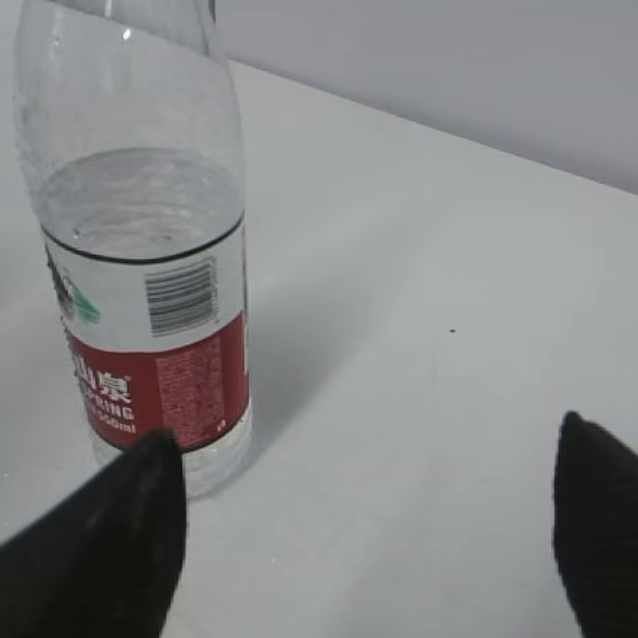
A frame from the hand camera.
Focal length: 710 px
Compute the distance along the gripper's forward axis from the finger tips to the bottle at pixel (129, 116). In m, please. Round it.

Approximately 0.10m.

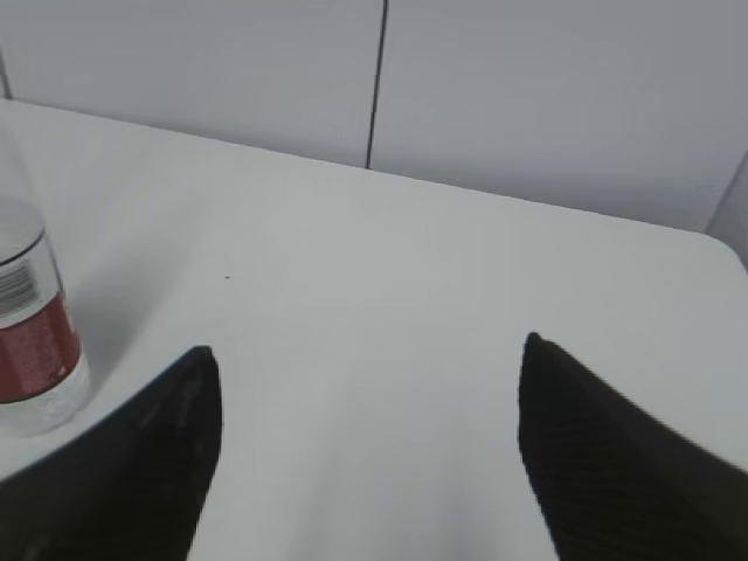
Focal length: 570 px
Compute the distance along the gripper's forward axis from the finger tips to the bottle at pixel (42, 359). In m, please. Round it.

Approximately 0.15m.

